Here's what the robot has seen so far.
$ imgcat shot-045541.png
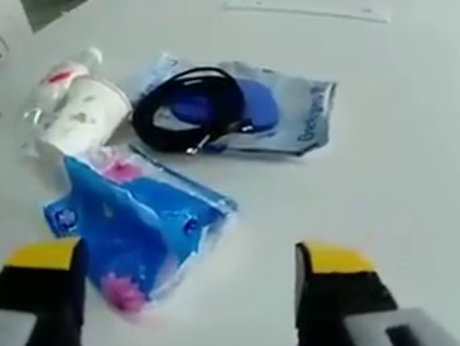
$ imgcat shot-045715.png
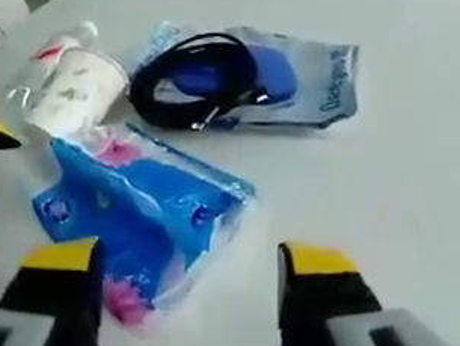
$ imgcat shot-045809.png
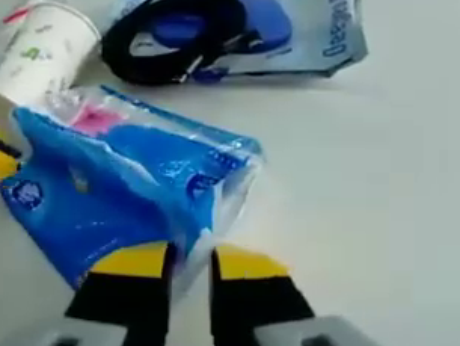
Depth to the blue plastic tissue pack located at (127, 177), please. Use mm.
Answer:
129 mm.
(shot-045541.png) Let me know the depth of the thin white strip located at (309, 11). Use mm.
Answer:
470 mm.
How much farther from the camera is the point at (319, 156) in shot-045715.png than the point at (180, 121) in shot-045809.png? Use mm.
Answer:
53 mm.
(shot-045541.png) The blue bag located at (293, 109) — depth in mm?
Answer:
294 mm.
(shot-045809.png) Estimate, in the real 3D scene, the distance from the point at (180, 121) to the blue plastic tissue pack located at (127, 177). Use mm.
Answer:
46 mm.
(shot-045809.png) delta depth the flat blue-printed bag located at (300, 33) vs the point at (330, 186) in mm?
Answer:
49 mm.
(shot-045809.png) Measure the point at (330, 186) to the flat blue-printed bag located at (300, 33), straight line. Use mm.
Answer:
112 mm.
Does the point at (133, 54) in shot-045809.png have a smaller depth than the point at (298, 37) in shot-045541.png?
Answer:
Yes.
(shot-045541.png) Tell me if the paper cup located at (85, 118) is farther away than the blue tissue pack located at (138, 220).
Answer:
Yes.
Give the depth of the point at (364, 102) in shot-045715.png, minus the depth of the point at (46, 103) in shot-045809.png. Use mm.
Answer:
68 mm.
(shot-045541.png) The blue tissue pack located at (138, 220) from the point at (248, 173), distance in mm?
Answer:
100 mm.
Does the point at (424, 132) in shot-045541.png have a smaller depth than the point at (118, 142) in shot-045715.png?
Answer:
No.
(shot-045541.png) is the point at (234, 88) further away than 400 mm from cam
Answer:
No.
